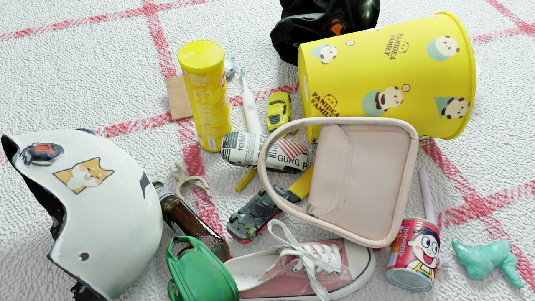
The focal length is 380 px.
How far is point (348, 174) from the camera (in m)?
0.55
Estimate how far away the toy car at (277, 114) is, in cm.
77.4
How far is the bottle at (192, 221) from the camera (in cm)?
60.8
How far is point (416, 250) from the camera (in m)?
0.55
